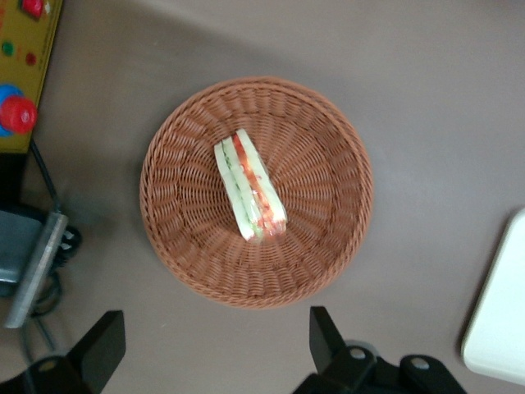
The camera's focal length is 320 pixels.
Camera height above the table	452 mm.
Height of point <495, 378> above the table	0 mm.
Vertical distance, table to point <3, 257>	70 mm.
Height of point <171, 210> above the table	20 mm.
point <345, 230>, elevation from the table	36 mm.
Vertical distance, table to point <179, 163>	17 mm.
